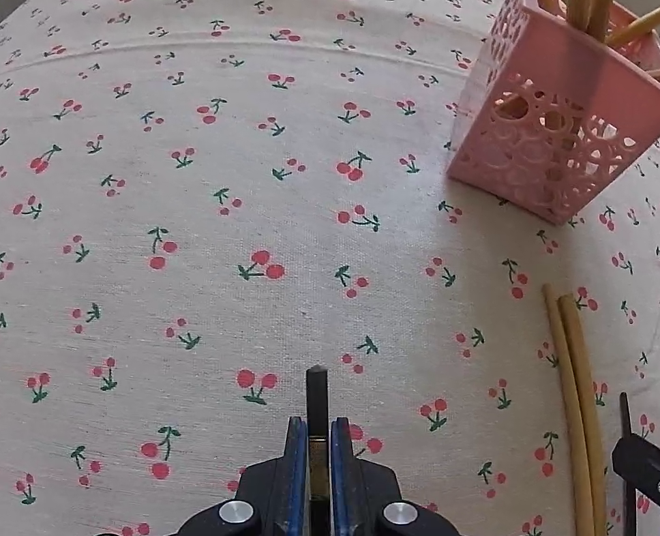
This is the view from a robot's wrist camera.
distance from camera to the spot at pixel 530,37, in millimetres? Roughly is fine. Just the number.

117

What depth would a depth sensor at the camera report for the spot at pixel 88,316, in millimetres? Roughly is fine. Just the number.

141

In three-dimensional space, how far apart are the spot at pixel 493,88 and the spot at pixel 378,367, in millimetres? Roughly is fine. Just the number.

115

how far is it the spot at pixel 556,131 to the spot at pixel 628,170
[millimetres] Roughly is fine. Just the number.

142

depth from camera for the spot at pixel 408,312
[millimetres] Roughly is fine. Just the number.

161

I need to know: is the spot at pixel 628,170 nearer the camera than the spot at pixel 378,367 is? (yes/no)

no

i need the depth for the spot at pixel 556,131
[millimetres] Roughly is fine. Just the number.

147

